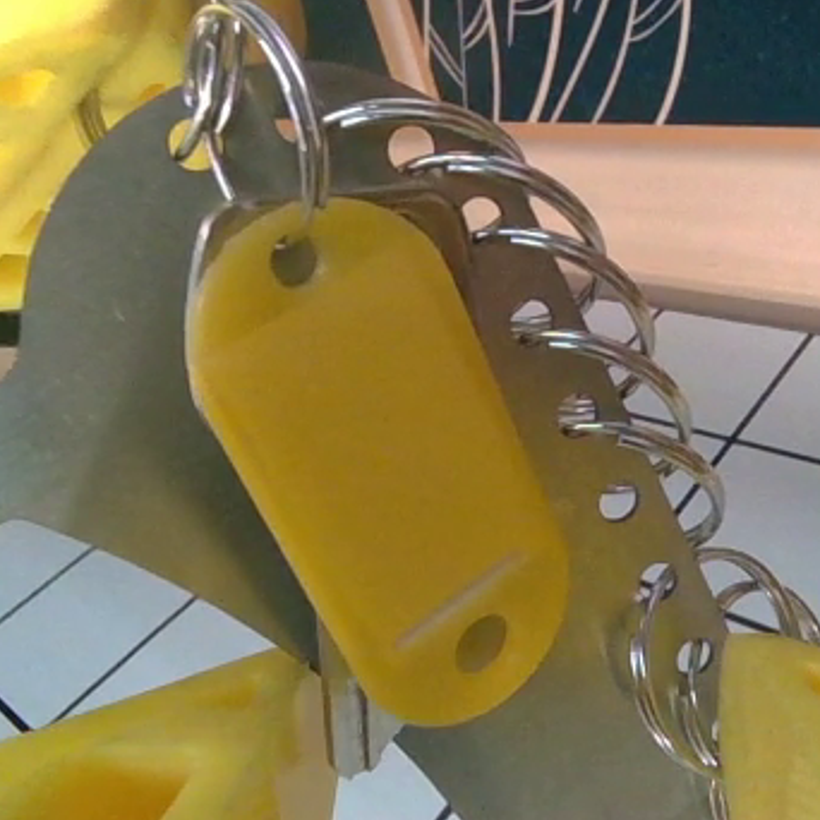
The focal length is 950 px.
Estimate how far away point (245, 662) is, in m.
0.085
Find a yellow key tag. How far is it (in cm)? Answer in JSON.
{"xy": [344, 380], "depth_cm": 7.6}
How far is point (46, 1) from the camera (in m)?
0.074
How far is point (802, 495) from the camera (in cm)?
43.8
